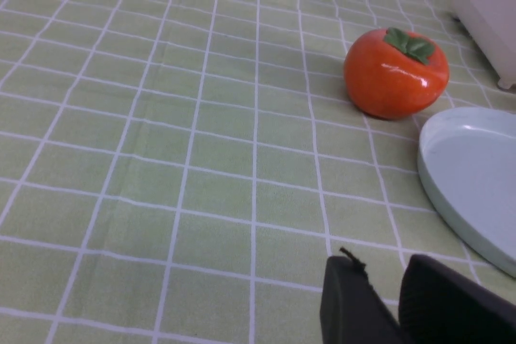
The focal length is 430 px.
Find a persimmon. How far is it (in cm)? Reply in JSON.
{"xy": [394, 74], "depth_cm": 31.6}
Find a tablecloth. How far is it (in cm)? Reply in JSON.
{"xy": [95, 166], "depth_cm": 26.1}
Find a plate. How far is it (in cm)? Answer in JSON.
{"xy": [473, 166], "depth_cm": 31.9}
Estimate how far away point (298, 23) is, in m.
0.454
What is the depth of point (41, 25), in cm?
36.9
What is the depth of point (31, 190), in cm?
24.0
